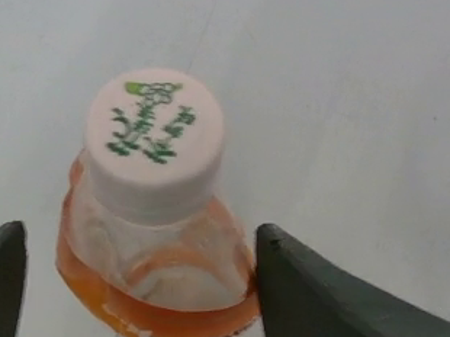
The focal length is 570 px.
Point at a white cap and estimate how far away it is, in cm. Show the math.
Location: (154, 130)
Endpoints: (155, 68), (155, 224)
Apparent size = 224 - 68 = 156 px
Physical size ≈ 3.3 cm
Depth = focal length * physical size / apparent size = 570 * 3.3 / 156 = 12.1 cm
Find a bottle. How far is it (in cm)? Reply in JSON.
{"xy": [154, 256], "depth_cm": 13.8}
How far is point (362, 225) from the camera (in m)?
0.322
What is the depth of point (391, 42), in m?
0.369
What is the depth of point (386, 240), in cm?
31.8
